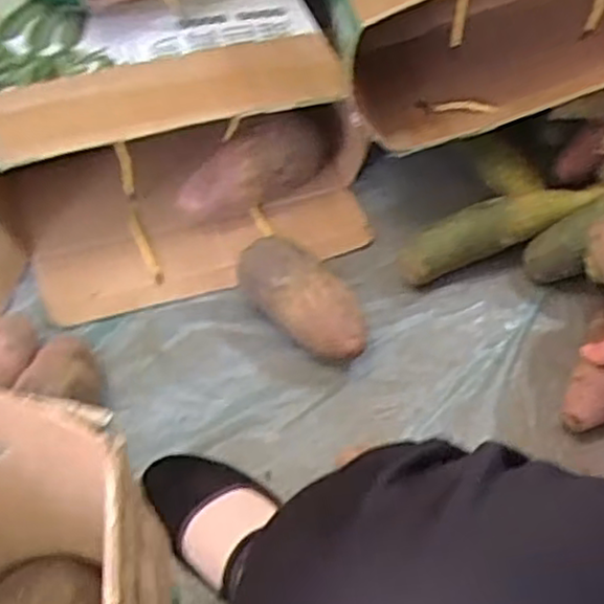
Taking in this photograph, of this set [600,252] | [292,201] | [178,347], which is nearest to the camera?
[600,252]

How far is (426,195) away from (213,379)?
323 mm

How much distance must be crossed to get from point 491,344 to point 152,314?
34.0 centimetres

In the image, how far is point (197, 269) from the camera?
0.78 meters

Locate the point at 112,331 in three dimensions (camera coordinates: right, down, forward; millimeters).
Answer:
(-186, 29, 728)

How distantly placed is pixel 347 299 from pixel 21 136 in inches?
13.02

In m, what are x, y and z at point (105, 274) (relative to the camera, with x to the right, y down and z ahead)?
(-0.199, -0.027, 0.753)

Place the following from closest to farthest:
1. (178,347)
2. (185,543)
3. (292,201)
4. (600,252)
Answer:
(185,543) → (600,252) → (178,347) → (292,201)

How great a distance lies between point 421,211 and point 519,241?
0.12 meters

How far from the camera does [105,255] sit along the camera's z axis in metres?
0.77

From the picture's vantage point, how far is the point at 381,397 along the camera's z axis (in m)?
0.70

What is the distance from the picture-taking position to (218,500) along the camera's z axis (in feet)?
1.85

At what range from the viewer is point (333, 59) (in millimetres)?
797

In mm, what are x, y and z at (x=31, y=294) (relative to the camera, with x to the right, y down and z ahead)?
(-271, -7, 749)

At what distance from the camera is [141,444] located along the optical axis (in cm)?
65.5

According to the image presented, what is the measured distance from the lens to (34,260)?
772 mm

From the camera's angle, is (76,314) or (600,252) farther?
(76,314)

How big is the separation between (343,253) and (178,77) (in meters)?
0.24

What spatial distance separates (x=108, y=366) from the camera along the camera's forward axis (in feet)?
2.29

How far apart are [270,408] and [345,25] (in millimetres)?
388

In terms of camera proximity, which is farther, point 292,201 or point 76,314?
point 292,201

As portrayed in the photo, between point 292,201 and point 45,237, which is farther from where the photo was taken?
point 292,201

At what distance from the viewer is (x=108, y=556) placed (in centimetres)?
23.7
